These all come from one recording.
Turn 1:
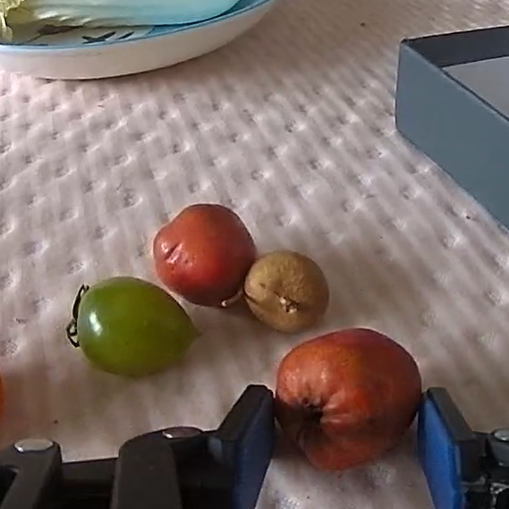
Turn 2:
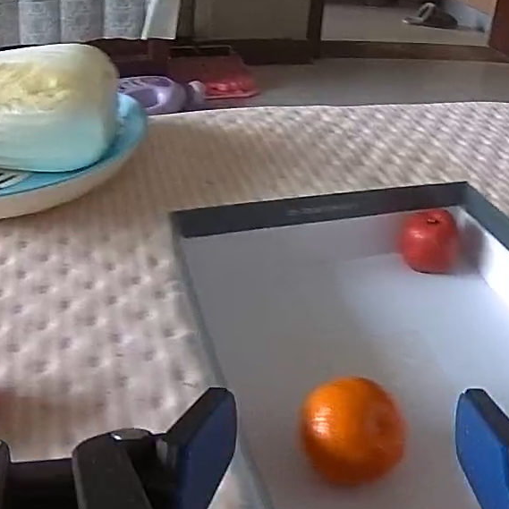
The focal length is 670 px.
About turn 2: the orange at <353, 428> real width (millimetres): 38
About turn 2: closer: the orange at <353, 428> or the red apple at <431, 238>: orange
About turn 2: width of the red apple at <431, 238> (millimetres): 34
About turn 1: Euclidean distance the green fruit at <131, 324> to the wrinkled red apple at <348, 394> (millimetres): 66
